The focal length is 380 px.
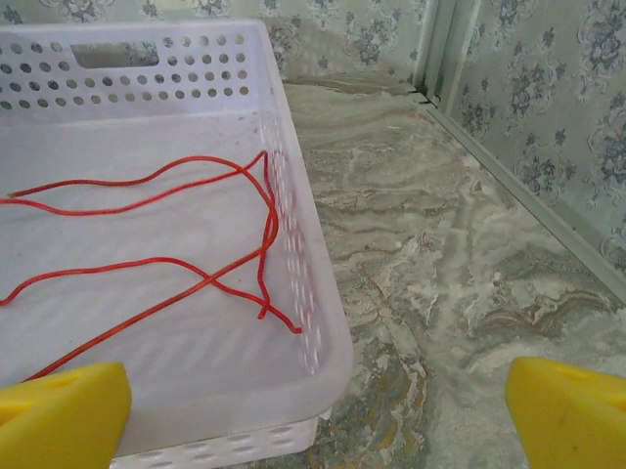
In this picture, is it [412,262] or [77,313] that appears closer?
[77,313]

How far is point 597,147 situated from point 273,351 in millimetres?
299

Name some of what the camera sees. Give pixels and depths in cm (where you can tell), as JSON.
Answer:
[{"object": "red cable", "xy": [269, 230]}, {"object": "lilac basket", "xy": [323, 294], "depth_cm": 12.8}]

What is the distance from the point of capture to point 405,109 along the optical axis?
39.0 centimetres

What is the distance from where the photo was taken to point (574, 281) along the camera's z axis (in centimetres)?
23.3

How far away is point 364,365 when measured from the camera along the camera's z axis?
7.53 inches

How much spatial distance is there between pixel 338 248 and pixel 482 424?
0.408 feet

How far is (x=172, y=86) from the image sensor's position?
0.312 m

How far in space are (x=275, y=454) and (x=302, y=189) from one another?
0.109 meters

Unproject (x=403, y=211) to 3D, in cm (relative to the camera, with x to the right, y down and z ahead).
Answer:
(6.4, -1.7, 27.7)

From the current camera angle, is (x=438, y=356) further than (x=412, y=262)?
No

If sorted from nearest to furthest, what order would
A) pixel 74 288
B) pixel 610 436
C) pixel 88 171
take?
pixel 610 436 → pixel 74 288 → pixel 88 171

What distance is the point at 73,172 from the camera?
29.5 cm

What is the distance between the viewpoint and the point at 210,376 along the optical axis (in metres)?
0.182

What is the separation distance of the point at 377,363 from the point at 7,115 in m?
0.359

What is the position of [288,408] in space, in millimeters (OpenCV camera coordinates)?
(-7, 47, 103)

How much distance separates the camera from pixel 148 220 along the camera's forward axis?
259 millimetres

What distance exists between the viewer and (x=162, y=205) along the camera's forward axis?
0.269m
